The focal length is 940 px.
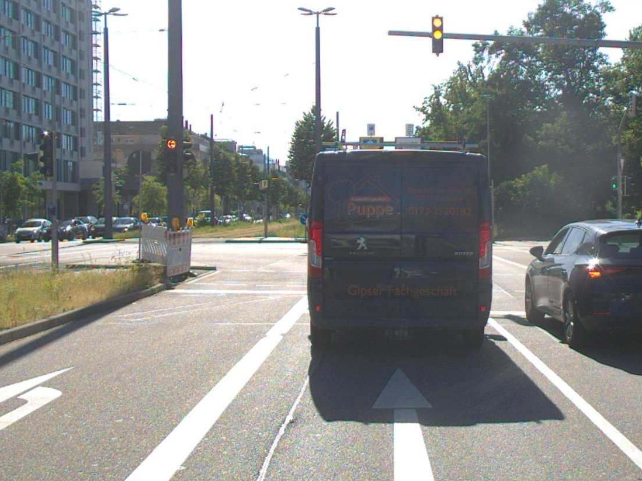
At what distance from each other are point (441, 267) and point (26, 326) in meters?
5.41

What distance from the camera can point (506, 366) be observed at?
9440 millimetres

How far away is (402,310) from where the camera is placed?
10.2 m

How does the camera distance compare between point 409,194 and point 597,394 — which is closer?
point 597,394

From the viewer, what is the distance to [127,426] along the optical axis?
275 inches

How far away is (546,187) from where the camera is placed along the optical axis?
56426 millimetres

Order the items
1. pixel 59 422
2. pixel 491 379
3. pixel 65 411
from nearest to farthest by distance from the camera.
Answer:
pixel 59 422 < pixel 65 411 < pixel 491 379

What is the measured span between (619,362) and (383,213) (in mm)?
2908

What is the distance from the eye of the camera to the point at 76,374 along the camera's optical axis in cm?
917

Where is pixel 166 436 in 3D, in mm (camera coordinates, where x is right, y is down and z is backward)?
(-1048, 1283, -6644)

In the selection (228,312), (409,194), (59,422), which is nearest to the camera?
(59,422)

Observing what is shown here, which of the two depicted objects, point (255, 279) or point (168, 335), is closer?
point (168, 335)

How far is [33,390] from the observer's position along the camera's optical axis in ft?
27.6

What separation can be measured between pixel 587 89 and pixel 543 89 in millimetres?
6032

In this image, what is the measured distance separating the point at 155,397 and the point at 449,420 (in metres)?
2.54

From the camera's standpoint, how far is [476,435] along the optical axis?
22.1 ft

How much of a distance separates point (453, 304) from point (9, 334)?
17.1ft

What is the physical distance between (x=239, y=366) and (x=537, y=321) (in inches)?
215

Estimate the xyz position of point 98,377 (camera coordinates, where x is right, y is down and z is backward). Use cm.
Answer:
(-206, 121, -908)

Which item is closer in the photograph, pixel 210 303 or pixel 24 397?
pixel 24 397

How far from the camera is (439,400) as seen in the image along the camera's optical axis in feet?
25.7

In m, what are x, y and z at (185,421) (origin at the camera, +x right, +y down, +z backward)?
(-0.99, 1.28, -7.16)

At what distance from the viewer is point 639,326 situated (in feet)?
33.2
